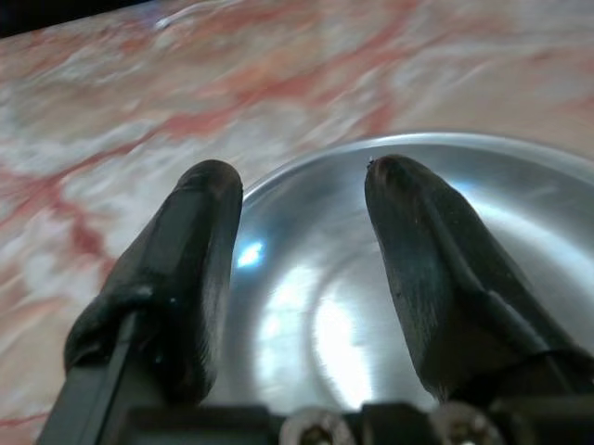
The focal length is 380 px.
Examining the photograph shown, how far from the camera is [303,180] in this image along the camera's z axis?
182mm

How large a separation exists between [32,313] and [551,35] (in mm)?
397

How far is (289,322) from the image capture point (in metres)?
0.158

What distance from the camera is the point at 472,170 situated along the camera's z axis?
172mm

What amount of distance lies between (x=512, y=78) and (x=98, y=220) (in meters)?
0.300

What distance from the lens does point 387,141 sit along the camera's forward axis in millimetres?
182

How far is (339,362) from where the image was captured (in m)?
0.144

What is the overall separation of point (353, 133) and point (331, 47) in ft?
0.479

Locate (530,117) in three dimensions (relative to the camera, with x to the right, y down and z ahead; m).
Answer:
(0.143, -0.061, 0.229)

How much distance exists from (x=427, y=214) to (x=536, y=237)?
118 millimetres

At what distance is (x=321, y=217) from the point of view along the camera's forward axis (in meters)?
0.181

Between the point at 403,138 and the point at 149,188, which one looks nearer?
the point at 403,138

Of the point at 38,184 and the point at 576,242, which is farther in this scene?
the point at 38,184

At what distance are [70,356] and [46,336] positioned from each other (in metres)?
0.153

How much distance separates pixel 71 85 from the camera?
1.439ft

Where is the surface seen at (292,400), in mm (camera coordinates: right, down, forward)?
(-1, 67, 137)

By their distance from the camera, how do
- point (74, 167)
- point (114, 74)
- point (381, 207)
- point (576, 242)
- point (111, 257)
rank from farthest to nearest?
1. point (114, 74)
2. point (74, 167)
3. point (111, 257)
4. point (576, 242)
5. point (381, 207)

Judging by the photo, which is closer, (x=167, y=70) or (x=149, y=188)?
(x=149, y=188)

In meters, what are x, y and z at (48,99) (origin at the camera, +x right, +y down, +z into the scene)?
(-0.280, -0.133, 0.423)

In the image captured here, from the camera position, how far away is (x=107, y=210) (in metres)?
0.249

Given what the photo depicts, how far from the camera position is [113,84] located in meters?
0.415

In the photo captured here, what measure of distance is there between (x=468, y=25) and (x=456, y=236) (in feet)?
1.113

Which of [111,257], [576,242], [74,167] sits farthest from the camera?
[74,167]
